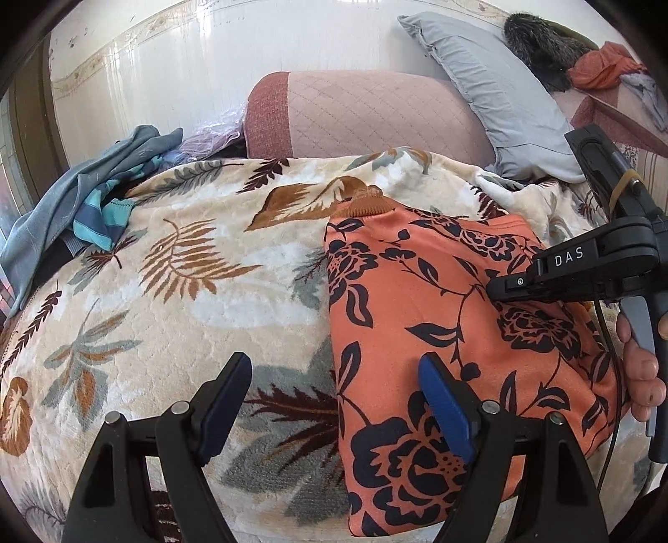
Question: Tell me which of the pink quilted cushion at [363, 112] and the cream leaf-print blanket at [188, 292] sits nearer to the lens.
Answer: the cream leaf-print blanket

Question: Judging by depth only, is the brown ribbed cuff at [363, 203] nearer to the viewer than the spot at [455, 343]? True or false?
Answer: false

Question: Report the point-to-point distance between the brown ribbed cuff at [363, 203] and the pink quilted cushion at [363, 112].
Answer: 33.3 cm

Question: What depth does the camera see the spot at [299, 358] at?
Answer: 18.2 cm

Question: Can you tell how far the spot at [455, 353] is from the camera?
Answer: 12.3 cm

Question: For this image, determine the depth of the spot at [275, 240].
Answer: 27.7 cm

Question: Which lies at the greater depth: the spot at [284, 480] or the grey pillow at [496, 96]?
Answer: the grey pillow at [496, 96]

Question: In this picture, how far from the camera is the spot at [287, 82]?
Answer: 41.4 cm

